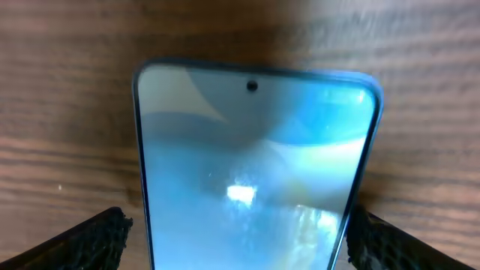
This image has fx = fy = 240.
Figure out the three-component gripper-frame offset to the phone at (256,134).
Right 0.2 in / up 1.5 in / forward 0.1 in.
